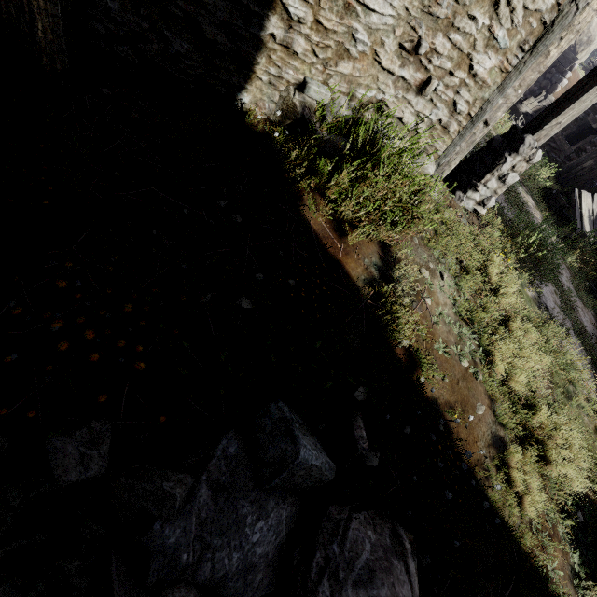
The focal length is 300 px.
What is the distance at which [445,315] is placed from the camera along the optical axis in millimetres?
3492

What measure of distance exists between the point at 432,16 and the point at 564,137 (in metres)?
15.1

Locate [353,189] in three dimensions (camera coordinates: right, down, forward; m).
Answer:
(0.61, -1.21, 3.32)

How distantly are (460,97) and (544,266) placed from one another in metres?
3.95

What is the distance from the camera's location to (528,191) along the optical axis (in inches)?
340

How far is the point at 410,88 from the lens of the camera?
354 cm

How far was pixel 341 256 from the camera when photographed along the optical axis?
3.08 metres

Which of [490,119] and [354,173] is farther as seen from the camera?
[490,119]

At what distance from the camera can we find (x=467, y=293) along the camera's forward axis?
12.8ft

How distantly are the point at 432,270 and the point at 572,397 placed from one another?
3.14 meters

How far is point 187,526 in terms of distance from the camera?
1381mm

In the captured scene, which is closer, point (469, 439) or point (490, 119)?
point (469, 439)

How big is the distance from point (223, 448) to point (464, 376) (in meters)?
2.73

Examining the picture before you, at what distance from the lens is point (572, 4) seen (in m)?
3.17

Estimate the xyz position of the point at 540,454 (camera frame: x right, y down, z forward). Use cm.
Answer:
(268, 173, 330)

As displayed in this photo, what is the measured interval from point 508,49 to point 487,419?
13.7 feet

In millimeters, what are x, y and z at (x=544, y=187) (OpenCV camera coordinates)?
(8267, -3749, 10039)

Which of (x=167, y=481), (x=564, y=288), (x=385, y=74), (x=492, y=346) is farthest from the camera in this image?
(x=564, y=288)

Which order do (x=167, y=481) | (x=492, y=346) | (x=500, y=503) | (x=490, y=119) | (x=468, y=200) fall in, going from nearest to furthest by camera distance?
(x=167, y=481)
(x=500, y=503)
(x=492, y=346)
(x=490, y=119)
(x=468, y=200)

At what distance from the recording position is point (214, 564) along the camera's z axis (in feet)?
4.49

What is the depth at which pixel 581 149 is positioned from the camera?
12406 mm

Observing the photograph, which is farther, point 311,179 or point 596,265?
point 596,265

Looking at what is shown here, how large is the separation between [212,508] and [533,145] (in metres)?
6.11
